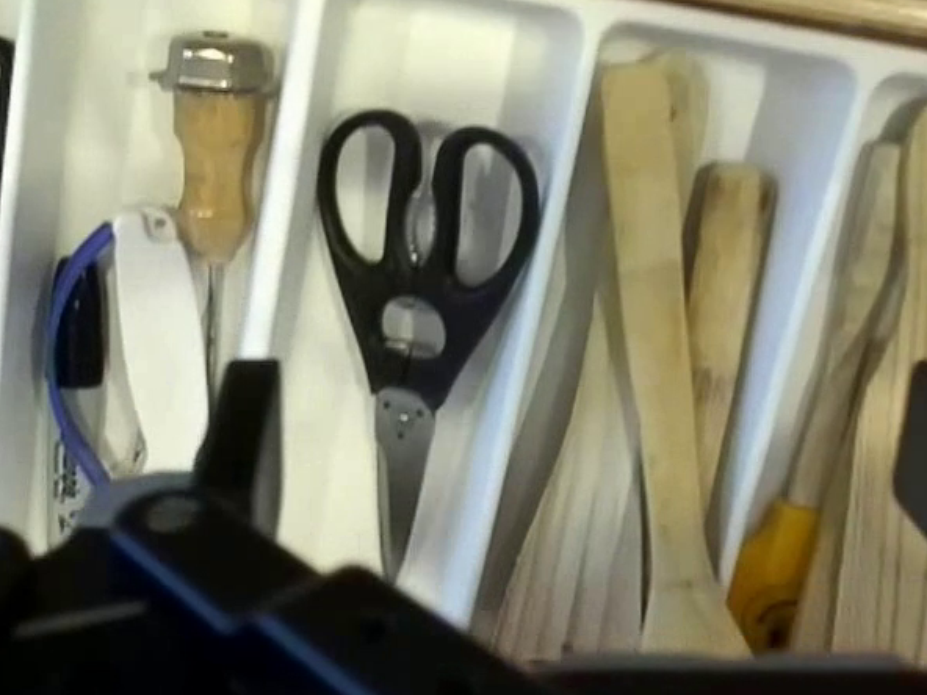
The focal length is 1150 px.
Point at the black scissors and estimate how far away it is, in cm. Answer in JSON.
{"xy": [412, 371], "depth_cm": 43.7}
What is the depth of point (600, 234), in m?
0.43
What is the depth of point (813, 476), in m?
0.44
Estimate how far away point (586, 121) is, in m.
0.42
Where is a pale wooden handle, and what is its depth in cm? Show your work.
Position in the image: (216, 118)
Endpoints: (208, 260), (220, 93)
Size in the image = sqrt((220 - 208)**2 + (260 - 93)**2) = 167 px
Actual size ~ 6.3 cm
Depth = focal length * actual size / size in the image = 1150 * 6.3 / 167 = 43.4 cm
